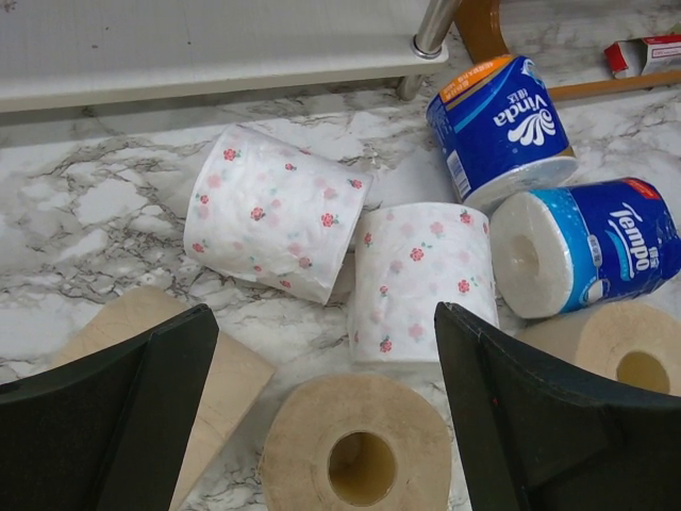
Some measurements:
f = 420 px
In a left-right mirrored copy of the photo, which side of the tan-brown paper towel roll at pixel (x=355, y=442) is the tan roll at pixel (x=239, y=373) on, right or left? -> right
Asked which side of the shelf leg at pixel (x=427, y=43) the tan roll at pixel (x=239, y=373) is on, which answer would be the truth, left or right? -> left
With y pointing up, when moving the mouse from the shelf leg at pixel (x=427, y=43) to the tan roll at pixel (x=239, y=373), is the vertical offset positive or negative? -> negative
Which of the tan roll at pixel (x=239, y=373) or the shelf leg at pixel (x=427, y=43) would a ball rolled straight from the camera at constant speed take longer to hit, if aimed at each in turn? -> the shelf leg
